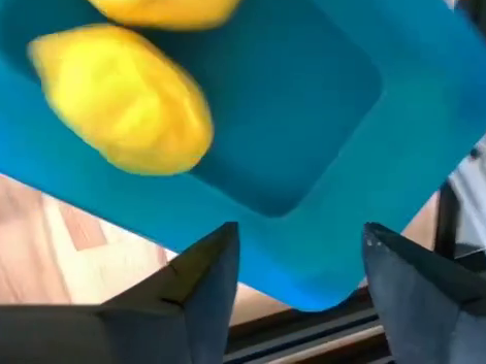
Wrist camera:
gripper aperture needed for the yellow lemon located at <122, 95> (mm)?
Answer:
41 millimetres
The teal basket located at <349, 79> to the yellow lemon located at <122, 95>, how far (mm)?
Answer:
120 millimetres
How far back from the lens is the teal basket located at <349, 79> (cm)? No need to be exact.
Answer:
18 centimetres
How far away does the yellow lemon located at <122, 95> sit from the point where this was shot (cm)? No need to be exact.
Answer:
11 centimetres
